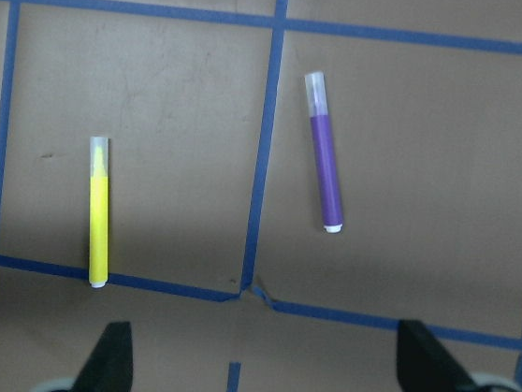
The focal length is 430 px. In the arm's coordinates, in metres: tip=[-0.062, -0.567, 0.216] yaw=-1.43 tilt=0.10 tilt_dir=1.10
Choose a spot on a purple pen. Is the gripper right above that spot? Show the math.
Purple pen: at (325, 153)
Spot straight below the gripper: (267, 222)
Offset right in the picture ≈ 0.049 m
Offset up in the picture ≈ 0.060 m
Picture right, in the arm's axes = (cos(yaw), sin(yaw)) = (cos(-1.43), sin(-1.43)) = (0.140, -0.990)
Picture up, in the arm's axes = (-sin(yaw), cos(yaw)) = (0.990, 0.140)
Move = offset right × picture right + offset up × picture up = 0.049 × (0.140, -0.990) + 0.060 × (0.990, 0.140) = (0.066, -0.040) m
Goal = tip + move = (-0.062, -0.567) + (0.066, -0.040) = (0.004, -0.607) m
Length of the move = √(0.066² + (-0.040)²) = 0.077 m
Lined up (within 0.02 m)? 0.077 ≥ 0.02, so no
